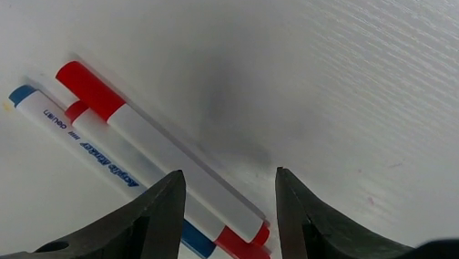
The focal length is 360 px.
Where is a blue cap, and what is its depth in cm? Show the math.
Position in the image: (25, 89)
Opposite edges: (12, 101), (30, 85)
Span in the image = sqrt((30 - 12)**2 + (101 - 85)**2) = 24 px
Actual span ~ 1.1 cm
Depth = focal length * actual span / span in the image = 360 * 1.1 / 24 = 16.5 cm
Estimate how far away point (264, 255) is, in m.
0.181
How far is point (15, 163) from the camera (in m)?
0.192
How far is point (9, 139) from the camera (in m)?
0.188
